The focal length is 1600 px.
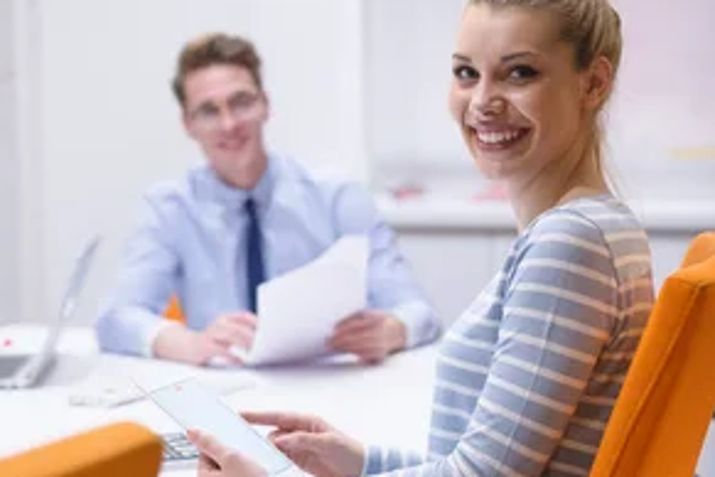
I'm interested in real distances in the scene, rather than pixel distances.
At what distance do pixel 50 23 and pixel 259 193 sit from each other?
2.17 m

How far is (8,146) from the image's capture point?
5.26 metres

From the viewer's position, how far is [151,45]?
507 cm

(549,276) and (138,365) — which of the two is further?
(138,365)

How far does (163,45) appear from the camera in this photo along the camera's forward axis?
5047 mm

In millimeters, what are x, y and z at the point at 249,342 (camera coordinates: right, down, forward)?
(-195, 188, 2889)

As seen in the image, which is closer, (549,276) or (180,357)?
(549,276)

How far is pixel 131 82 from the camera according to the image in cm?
511

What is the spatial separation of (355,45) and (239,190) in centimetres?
154

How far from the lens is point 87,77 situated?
5.18 m

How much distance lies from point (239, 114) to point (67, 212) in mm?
2128

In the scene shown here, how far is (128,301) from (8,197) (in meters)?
2.20

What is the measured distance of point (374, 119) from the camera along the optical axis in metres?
4.71

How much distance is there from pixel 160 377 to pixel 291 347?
234mm

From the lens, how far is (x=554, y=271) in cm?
175

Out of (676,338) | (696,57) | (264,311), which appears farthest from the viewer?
(696,57)

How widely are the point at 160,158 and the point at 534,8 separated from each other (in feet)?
10.8

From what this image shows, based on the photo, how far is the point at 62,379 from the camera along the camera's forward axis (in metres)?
2.79

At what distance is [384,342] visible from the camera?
9.48 feet

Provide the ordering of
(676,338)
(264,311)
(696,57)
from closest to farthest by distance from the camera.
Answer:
(676,338) → (264,311) → (696,57)

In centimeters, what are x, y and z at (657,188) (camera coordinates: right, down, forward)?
(80, -14, 436)

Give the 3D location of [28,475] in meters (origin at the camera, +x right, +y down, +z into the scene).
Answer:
(-0.24, 0.17, 1.17)

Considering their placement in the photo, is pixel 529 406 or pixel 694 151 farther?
pixel 694 151
